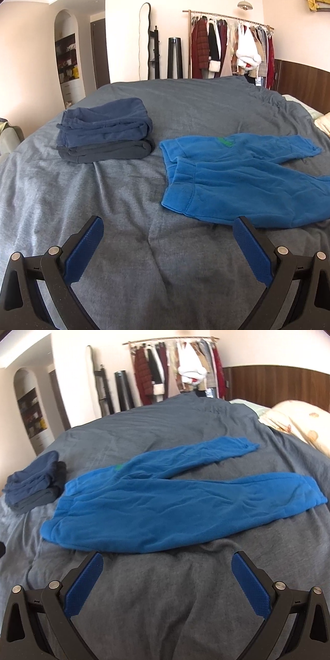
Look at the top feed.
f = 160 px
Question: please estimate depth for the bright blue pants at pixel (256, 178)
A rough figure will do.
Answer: I'd estimate 28 cm.

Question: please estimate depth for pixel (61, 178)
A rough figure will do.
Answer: I'd estimate 32 cm.

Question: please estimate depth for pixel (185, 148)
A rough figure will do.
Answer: I'd estimate 40 cm.

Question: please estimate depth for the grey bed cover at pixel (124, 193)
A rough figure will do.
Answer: I'd estimate 29 cm.

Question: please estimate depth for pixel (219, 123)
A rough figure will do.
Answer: I'd estimate 56 cm.

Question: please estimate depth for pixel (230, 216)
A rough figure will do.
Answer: I'd estimate 22 cm.

